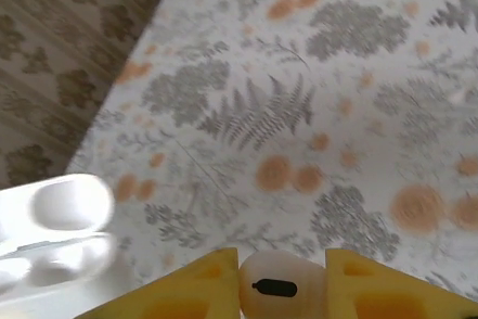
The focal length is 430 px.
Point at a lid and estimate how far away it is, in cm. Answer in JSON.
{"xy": [64, 207], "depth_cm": 14.8}
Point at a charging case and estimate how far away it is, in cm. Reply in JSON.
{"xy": [46, 267], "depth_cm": 14.2}
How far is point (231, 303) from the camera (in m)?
0.069
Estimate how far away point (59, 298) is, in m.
0.135
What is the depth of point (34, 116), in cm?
65.0
